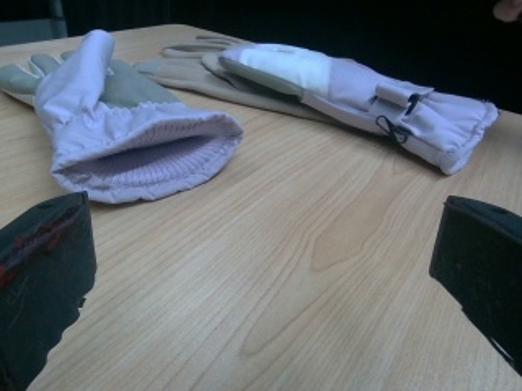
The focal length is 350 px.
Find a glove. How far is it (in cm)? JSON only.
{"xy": [434, 123], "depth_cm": 26.4}
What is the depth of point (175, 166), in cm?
21.9
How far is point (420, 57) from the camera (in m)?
0.469
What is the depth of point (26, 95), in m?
0.288
